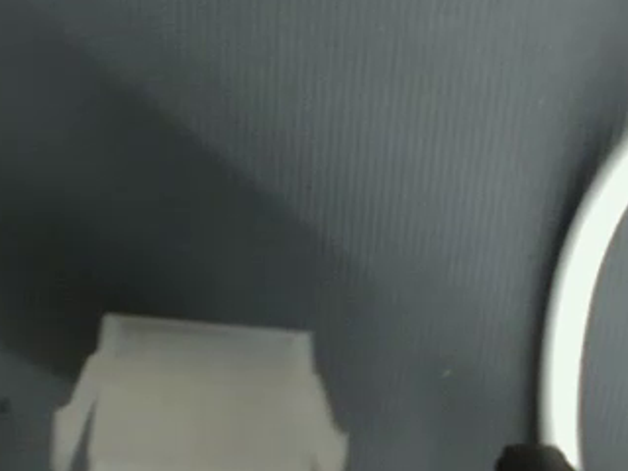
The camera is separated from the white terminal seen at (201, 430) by 12.3 centimetres.
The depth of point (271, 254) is 13.7 centimetres.
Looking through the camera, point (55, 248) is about 13.6 centimetres away.
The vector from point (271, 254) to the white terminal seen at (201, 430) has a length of 2.4 centimetres.
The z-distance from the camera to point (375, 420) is 14.9 centimetres.
